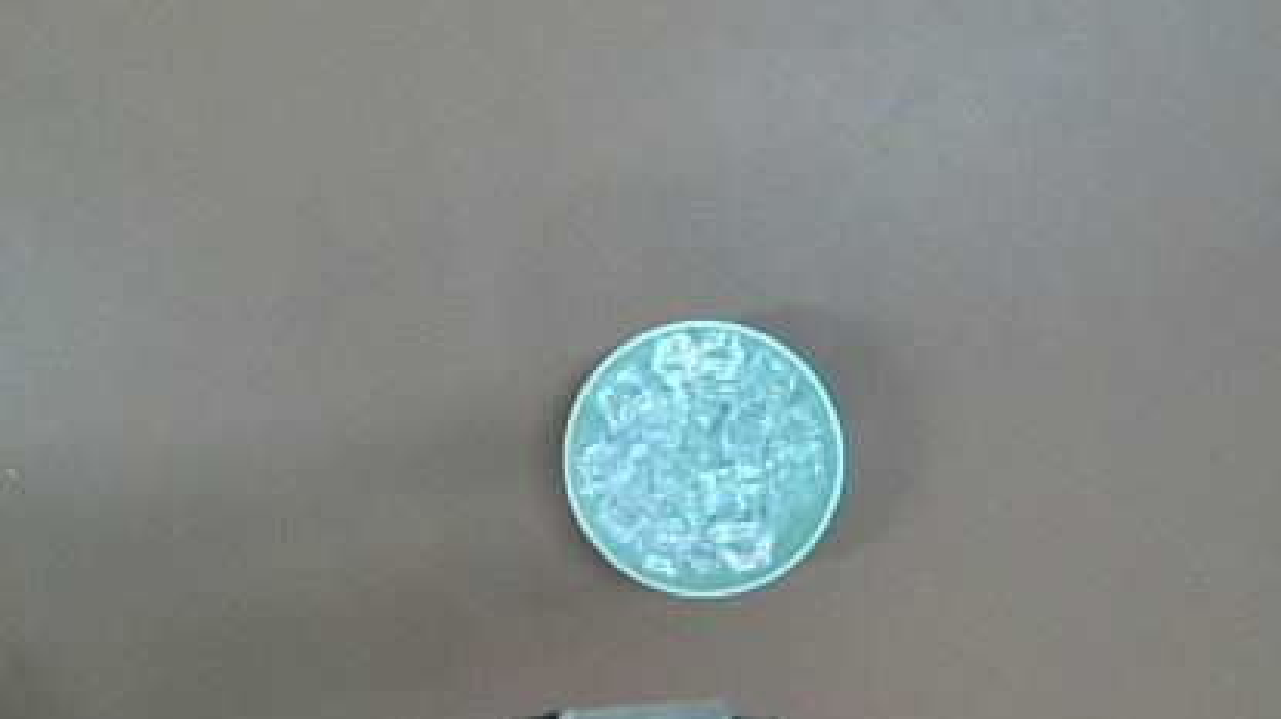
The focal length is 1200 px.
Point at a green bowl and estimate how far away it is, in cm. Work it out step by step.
Position in the image: (810, 523)
Endpoints: (563, 459), (841, 459)
Size in the image = 841 - 563 = 278 px
True size ≈ 13.4 cm
Distance from the camera = focal length * true size / size in the image = 1200 * 13.4 / 278 = 57.8 cm
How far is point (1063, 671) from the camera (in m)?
0.63
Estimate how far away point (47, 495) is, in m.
0.63
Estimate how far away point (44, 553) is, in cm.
63.7
